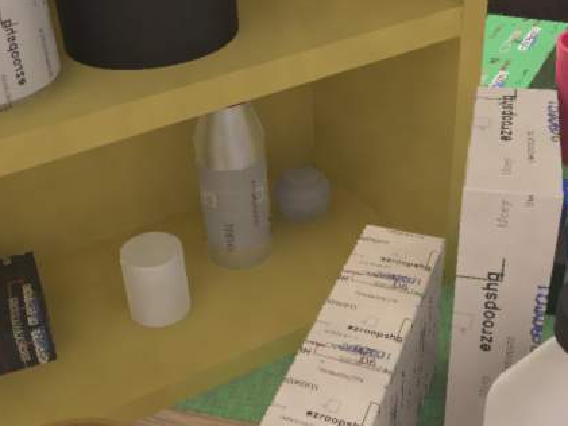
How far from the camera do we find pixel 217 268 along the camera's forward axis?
519 millimetres

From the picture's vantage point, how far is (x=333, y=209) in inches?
22.44

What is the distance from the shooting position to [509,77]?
0.595 m

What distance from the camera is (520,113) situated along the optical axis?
355mm

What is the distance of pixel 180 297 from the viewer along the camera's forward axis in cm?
47.1

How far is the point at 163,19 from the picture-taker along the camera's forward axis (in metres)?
0.360

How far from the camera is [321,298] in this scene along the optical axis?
491 mm

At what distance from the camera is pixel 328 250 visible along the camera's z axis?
531 mm

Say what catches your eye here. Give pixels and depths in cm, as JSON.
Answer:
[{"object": "bottle", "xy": [234, 186], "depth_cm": 48.2}, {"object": "box", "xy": [342, 421], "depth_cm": 31.6}]
